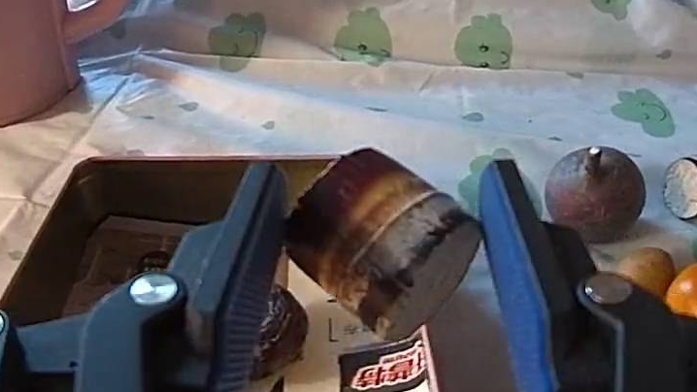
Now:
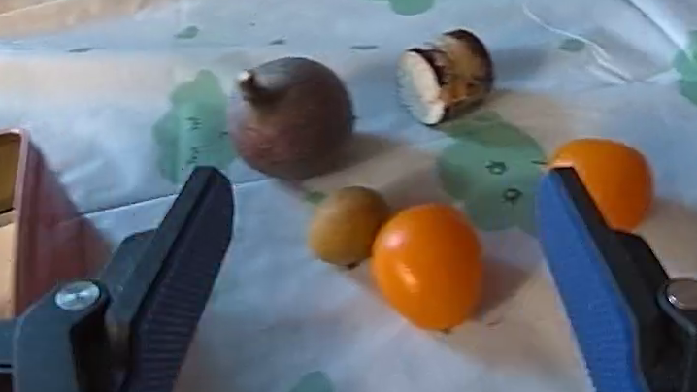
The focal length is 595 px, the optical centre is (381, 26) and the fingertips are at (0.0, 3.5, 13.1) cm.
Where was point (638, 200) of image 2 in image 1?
out of view
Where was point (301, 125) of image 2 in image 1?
[617, 198]
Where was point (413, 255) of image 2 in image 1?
out of view
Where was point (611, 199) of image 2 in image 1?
out of view
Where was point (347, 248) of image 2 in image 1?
[652, 288]
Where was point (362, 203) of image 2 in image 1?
[661, 259]
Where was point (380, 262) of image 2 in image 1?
[675, 300]
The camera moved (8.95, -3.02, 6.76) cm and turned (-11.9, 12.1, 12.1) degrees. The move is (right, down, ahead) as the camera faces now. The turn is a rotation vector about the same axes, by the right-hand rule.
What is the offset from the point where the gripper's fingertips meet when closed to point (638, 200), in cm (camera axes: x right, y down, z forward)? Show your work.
In image 1: out of view, so can't triangulate
Estimated depth ≈ 17.7 cm
Right of the camera ≈ 8.4 cm
Down from the camera ≈ 5.7 cm
Offset = (right, down, depth) − fingertips = (8.4, 5.7, 17.7) − (0.0, 3.5, 13.1) = (8.4, 2.2, 4.6) cm
Between the fingers? no
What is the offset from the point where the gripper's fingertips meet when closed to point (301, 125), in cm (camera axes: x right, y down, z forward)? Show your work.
In image 1: (617, 198)
Lens distortion: too large to triangulate
Estimated depth ≈ 20.9 cm
Right of the camera = (x − centre x) × depth / focal length = (301 − 381) × 20.9 / 595 = -2.8 cm
Down from the camera = (y − centre y) × depth / focal length = (125 − 26) × 20.9 / 595 = 3.5 cm
Offset = (right, down, depth) − fingertips = (-2.8, 3.5, 20.9) − (0.0, 3.5, 13.1) = (-2.8, 0.0, 7.8) cm
Between the fingers? no
